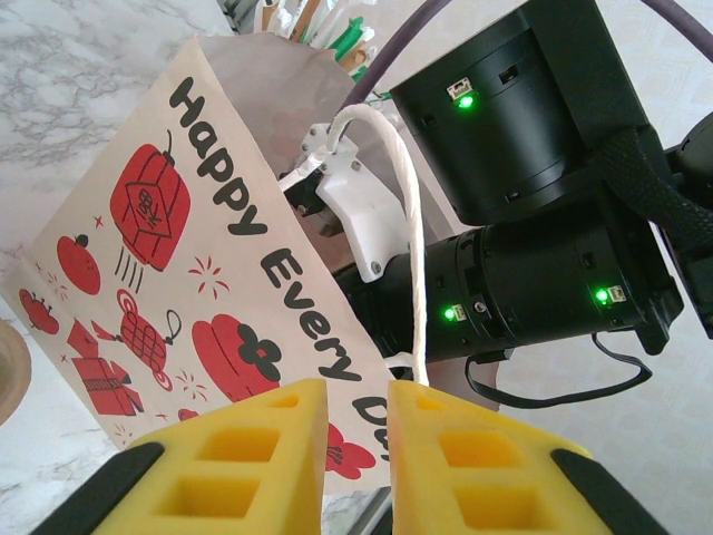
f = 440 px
pixel column 650, row 169 distance from pixel column 556, row 350 (metres):
0.515
pixel column 556, row 350 camera depth (metres):
0.590
dist pixel column 381, row 38 to pixel column 320, row 307 (metres):
0.564
